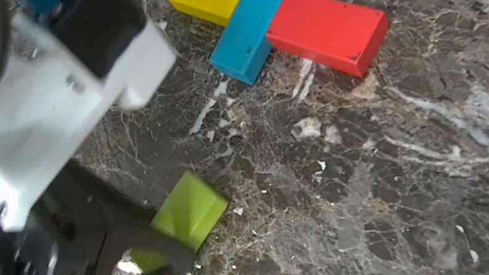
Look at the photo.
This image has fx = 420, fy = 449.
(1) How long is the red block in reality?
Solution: 0.061 metres
